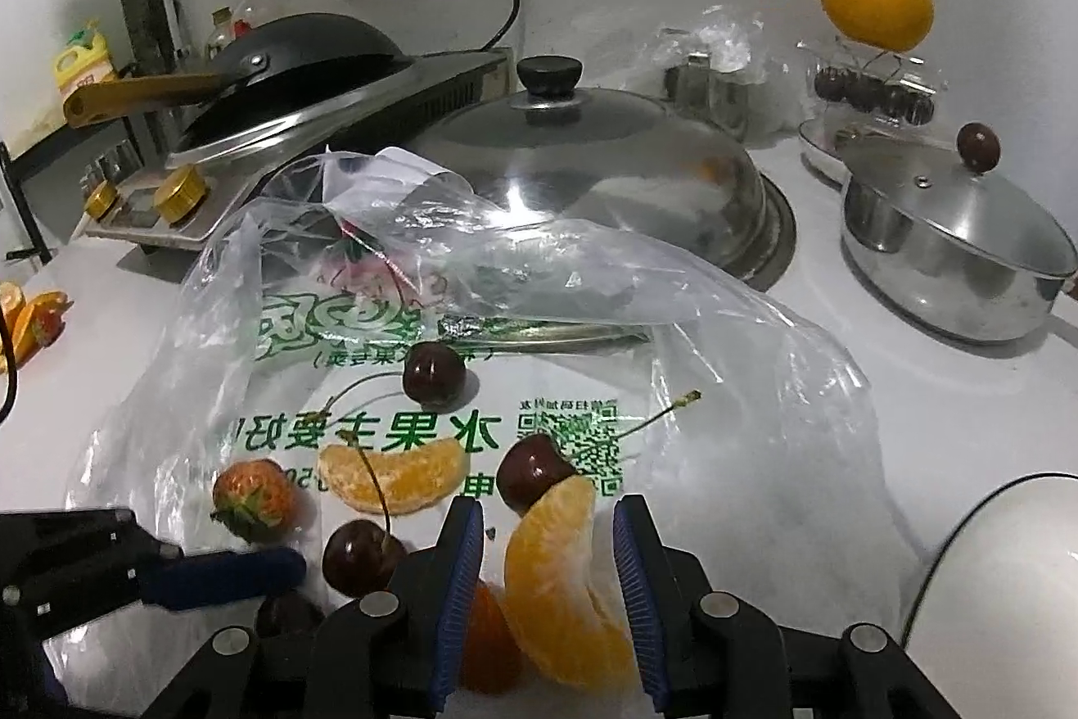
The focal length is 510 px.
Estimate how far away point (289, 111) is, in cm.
32.4
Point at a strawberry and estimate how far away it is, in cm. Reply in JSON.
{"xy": [256, 500], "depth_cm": 15.3}
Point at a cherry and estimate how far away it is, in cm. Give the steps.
Pixel: (433, 368)
Endpoints: (428, 407), (439, 341)
Size in pixels = sqrt((439 - 428)^2 + (407 - 341)^2) = 67 px
True size ≈ 2.8 cm
Depth = focal length * true size / size in pixels = 510 * 2.8 / 67 = 21.3 cm
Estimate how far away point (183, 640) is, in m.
0.134
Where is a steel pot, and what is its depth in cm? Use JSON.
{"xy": [947, 238], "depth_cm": 17.4}
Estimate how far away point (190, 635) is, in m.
0.136
